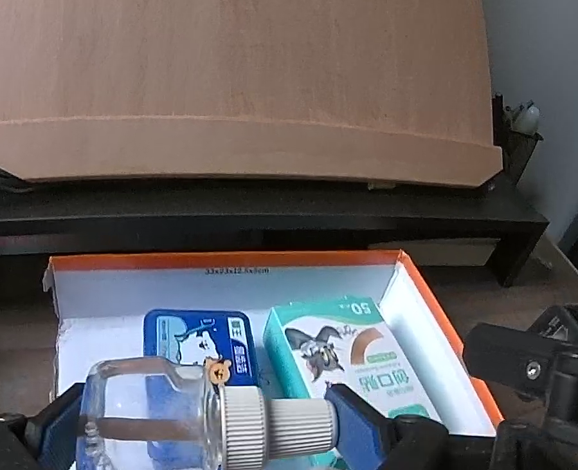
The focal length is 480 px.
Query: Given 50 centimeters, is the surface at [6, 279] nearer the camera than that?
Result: Yes
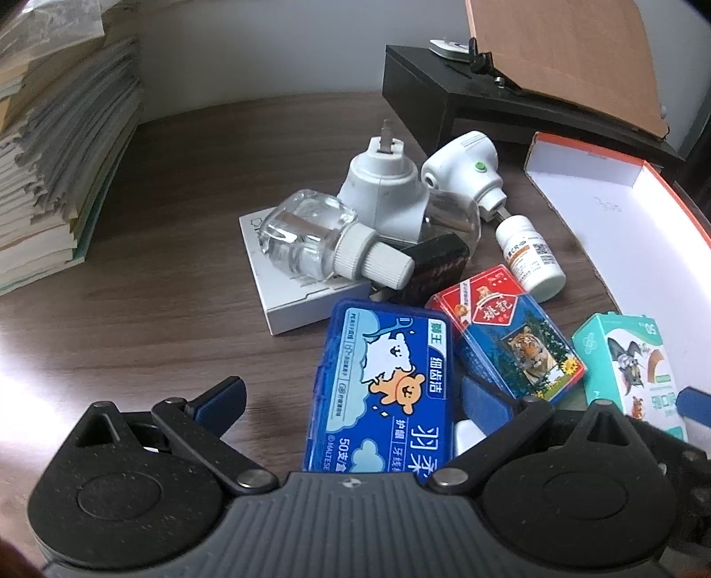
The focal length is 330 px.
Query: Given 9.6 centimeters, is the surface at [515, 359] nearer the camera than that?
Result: No
